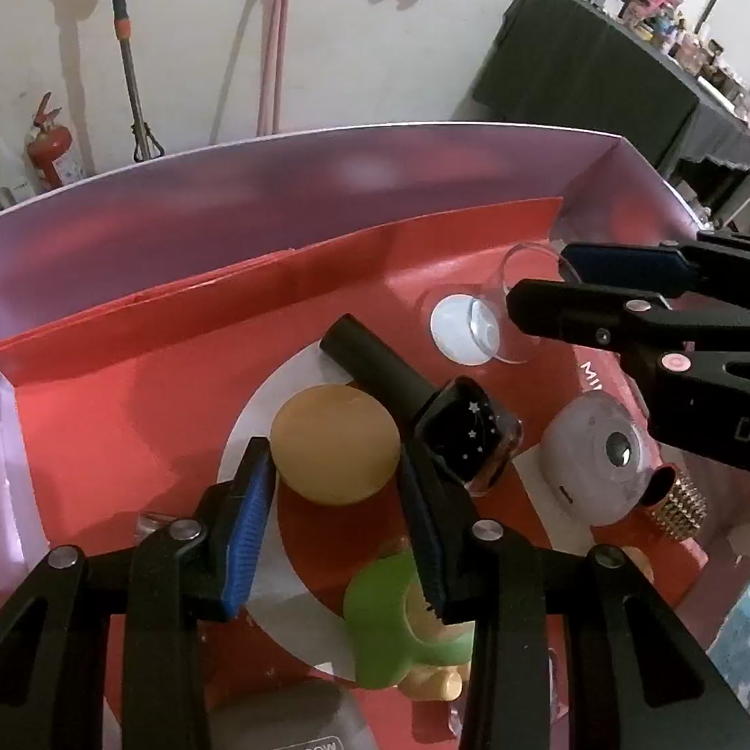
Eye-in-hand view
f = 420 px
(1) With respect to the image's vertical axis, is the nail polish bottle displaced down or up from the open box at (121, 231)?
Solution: down
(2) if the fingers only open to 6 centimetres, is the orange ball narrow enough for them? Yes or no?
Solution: yes
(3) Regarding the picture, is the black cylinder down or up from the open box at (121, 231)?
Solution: down
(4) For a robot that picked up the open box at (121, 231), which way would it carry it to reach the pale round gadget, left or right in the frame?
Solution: right
